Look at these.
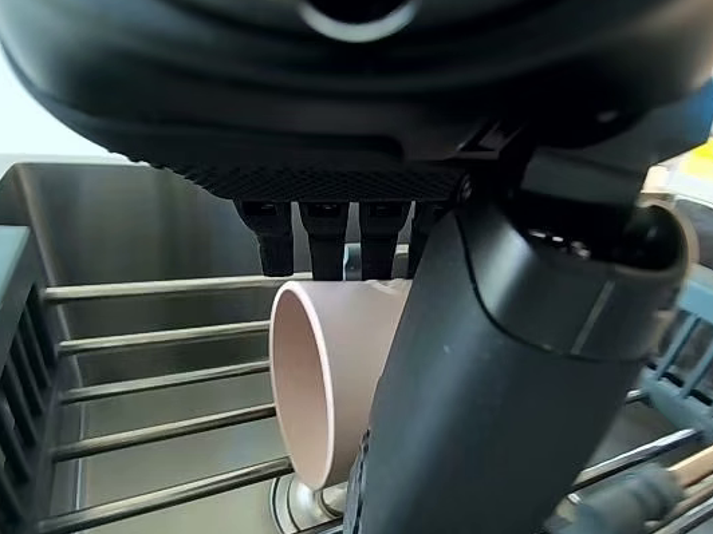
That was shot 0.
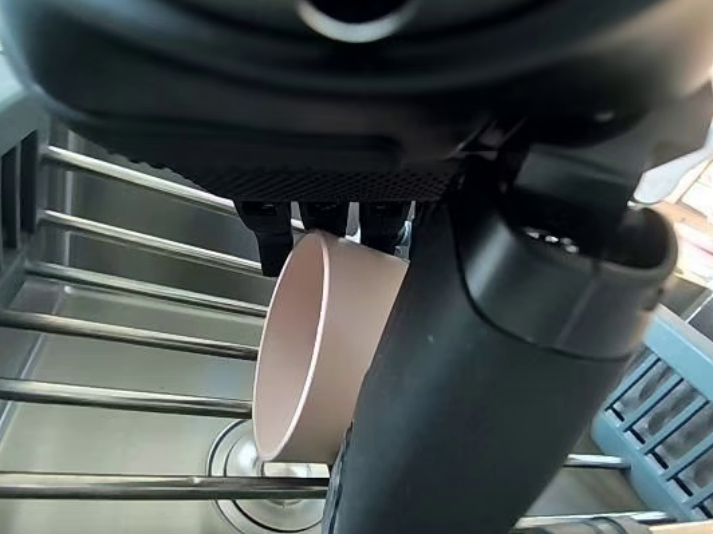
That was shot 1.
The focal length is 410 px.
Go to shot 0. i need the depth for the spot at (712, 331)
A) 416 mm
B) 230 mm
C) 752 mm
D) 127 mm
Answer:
B) 230 mm
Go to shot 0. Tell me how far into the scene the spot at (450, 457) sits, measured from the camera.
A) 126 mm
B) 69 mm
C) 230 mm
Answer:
B) 69 mm
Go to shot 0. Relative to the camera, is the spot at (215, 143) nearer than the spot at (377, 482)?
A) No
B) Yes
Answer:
B) Yes
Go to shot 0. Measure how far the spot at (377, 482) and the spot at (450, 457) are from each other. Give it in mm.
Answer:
22 mm
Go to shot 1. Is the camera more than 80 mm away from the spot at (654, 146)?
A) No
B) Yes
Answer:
A) No
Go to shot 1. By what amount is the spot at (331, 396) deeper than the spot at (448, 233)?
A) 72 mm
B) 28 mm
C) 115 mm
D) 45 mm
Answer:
A) 72 mm
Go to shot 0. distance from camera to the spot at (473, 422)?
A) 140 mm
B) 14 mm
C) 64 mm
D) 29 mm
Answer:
C) 64 mm
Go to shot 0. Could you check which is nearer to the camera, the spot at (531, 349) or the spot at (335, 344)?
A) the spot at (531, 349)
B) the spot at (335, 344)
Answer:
A) the spot at (531, 349)
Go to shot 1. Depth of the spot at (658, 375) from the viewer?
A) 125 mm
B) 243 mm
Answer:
B) 243 mm
